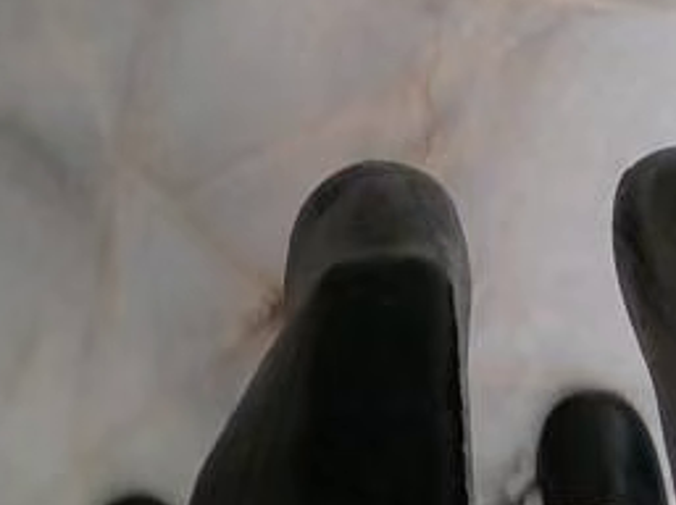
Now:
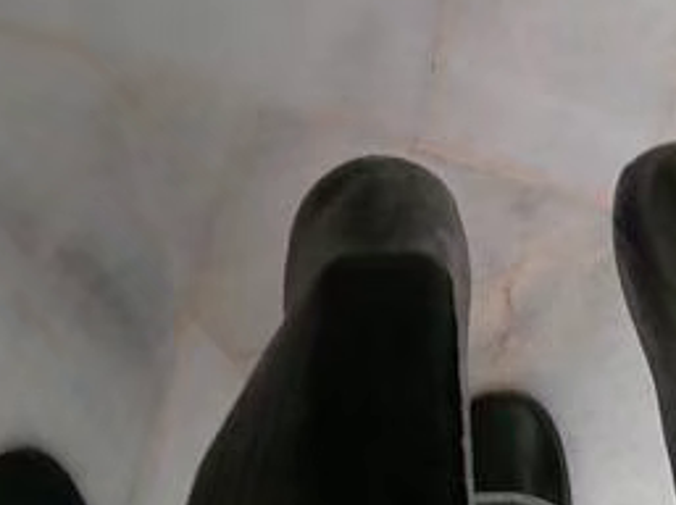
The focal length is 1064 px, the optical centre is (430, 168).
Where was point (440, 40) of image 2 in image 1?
out of view
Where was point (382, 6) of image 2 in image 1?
out of view
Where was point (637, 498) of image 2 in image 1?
[577, 268]
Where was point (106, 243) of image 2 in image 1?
[33, 103]
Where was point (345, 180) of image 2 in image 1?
on the gripper
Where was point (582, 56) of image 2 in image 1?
out of view
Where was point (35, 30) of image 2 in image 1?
out of view
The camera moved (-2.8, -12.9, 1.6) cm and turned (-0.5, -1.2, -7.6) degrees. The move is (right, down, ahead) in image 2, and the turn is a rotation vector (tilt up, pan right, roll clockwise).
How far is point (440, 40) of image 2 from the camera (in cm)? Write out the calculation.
Match in image 1: out of view, so can't triangulate
Depth ≈ 66.4 cm
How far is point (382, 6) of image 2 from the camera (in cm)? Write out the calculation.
Match in image 1: out of view, so can't triangulate
Depth ≈ 66.9 cm
